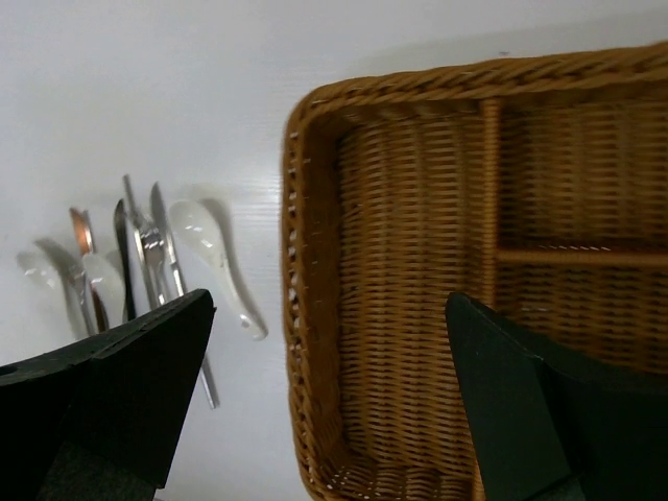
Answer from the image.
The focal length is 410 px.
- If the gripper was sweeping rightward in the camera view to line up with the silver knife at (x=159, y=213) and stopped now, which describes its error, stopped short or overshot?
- Overshot.
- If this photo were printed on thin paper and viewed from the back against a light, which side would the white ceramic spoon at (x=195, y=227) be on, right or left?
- Right.
